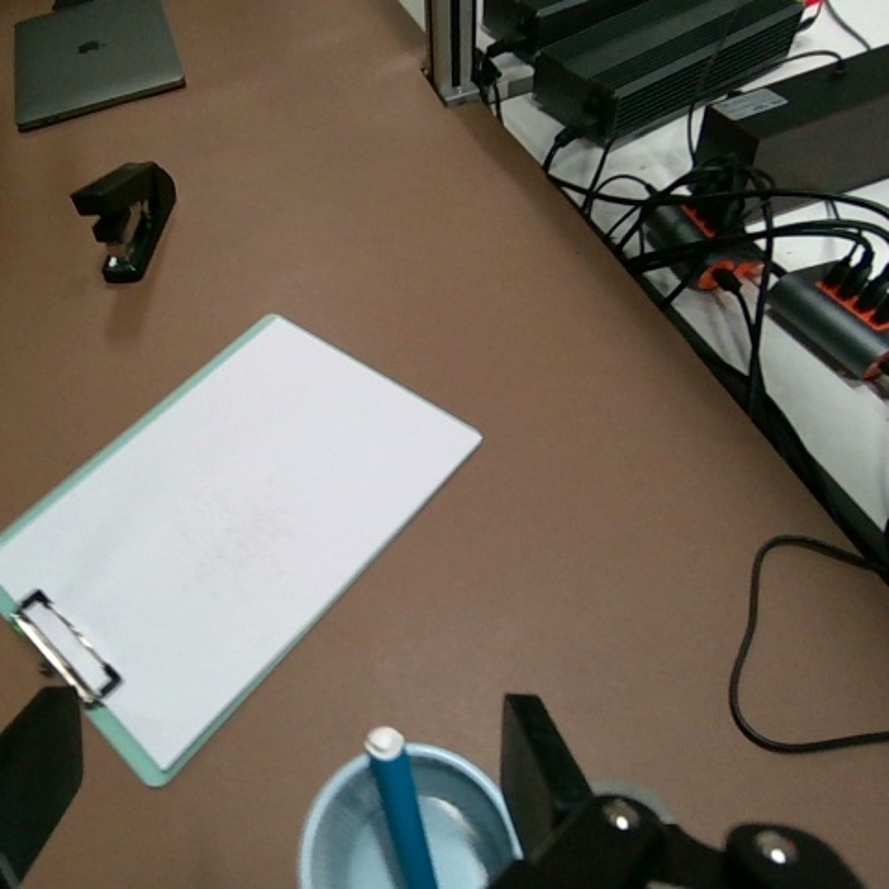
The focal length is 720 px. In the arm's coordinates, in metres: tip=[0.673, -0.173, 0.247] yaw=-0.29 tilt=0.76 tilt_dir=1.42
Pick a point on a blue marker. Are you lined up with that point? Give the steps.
Blue marker: at (384, 741)
Where the gripper would land if lowered straight down: (385, 845)
Gap right in the image ~ 0.009 m
Gap up in the image ~ 0.026 m
Image right, in the arm's axes = (cos(yaw), sin(yaw)) = (cos(-0.29), sin(-0.29)) = (0.958, -0.286)
Image up, in the arm's axes = (-sin(yaw), cos(yaw)) = (0.286, 0.958)
Move = gap right * image right + gap up * image up = 0.009 * (0.958, -0.286) + 0.026 * (0.286, 0.958) = (0.016, 0.022) m
New position = tip + move = (0.673, -0.173) + (0.016, 0.022) = (0.689, -0.151) m
Length of the move = sqrt(0.016**2 + 0.022**2) = 0.027 m
Lined up (within 0.02 m)? 0.027 >= 0.02, so no
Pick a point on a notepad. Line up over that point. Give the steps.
Notepad: at (182, 560)
Where the gripper would land if lowered straight down: (385, 845)
Gap right in the image ~ -0.130 m
Gap up in the image ~ 0.176 m
Image right, in the arm's axes = (cos(yaw), sin(yaw)) = (cos(-0.29), sin(-0.29)) = (0.958, -0.286)
Image up, in the arm's axes = (-sin(yaw), cos(yaw)) = (0.286, 0.958)
Move = gap right * image right + gap up * image up = -0.130 * (0.958, -0.286) + 0.176 * (0.286, 0.958) = (-0.074, 0.206) m
New position = tip + move = (0.673, -0.173) + (-0.074, 0.206) = (0.599, 0.033) m
Length of the move = sqrt((-0.074)**2 + 0.206**2) = 0.219 m
Already lined up (within 0.02 m)? 0.219 >= 0.02, so no
